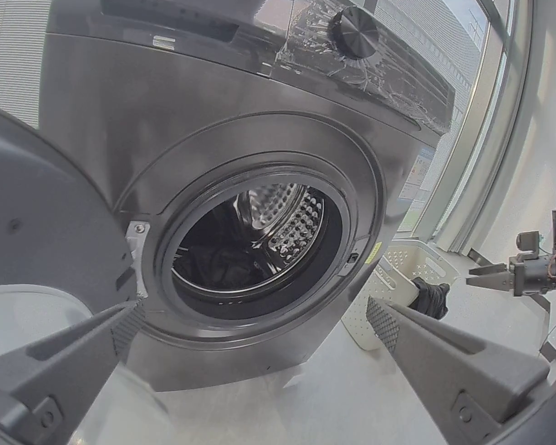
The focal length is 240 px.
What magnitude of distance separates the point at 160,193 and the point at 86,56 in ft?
0.502

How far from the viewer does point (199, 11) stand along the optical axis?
0.450 feet

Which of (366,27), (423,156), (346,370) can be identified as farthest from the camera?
(346,370)

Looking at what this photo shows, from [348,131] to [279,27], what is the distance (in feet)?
0.510

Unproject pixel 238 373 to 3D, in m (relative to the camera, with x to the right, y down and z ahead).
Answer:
(-0.092, 0.396, 0.568)

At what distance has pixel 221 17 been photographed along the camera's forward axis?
0.147 meters

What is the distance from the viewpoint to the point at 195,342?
411mm

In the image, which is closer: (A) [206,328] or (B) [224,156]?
(B) [224,156]

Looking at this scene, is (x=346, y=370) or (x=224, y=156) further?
(x=346, y=370)

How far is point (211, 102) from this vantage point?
0.645 ft

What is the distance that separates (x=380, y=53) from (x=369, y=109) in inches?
2.83

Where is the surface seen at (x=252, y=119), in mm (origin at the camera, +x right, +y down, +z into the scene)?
(-24, -105, 225)

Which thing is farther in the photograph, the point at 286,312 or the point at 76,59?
the point at 286,312

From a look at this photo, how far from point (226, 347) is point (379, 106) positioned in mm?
506

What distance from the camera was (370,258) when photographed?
495 mm

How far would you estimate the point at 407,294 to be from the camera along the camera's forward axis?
69.3cm

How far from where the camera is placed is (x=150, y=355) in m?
0.387

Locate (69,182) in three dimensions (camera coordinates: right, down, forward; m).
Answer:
(-0.121, -0.019, 0.105)

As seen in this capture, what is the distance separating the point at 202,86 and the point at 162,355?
464 mm

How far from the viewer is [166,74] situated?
0.165 meters

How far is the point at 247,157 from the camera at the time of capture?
0.254m

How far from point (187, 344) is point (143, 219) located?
28.5 centimetres

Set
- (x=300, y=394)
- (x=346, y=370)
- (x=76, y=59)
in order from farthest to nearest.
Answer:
(x=346, y=370)
(x=300, y=394)
(x=76, y=59)
